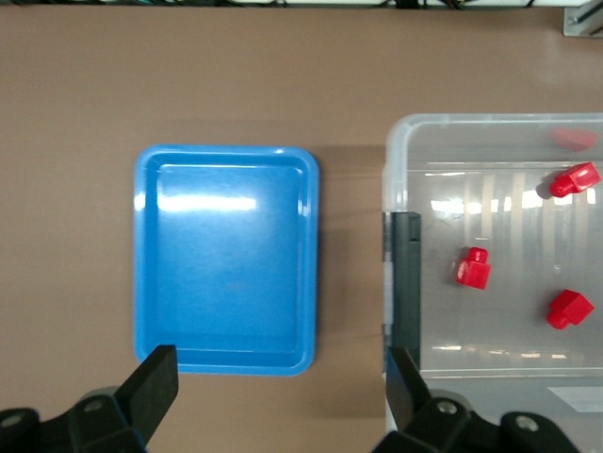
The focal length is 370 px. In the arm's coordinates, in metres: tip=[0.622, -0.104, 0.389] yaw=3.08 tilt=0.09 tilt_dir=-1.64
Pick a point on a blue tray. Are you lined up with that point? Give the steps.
Blue tray: pixel (227, 214)
Going straight down, the gripper lands at: (298, 271)
Error right in the image: about -0.105 m
Error up in the image: about 0.089 m
Image right, in the arm's axes = (cos(yaw), sin(yaw)) = (cos(3.08), sin(3.08)) = (-0.998, 0.062)
Image up, in the arm's axes = (-sin(yaw), cos(yaw)) = (-0.062, -0.998)
Move = error right * image right + error up * image up = -0.105 * (-0.998, 0.062) + 0.089 * (-0.062, -0.998) = (0.099, -0.095) m
Target = tip + move = (0.622, -0.104) + (0.099, -0.095) = (0.721, -0.199) m
Length of the move = sqrt(0.099^2 + (-0.095)^2) = 0.137 m
Lined up (within 0.02 m)? 0.137 >= 0.02, so no
